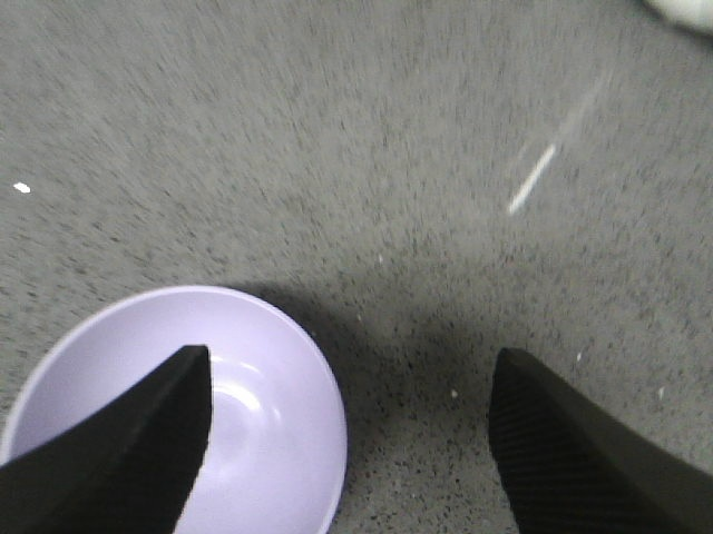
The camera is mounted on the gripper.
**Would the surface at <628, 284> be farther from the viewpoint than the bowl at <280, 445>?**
Yes.

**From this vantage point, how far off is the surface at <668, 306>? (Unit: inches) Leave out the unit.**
12.8

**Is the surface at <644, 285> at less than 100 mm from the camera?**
No.

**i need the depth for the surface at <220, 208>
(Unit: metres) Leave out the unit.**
0.320

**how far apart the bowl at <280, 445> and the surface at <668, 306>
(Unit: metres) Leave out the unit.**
0.234

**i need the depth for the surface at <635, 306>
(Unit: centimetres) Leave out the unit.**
32.3

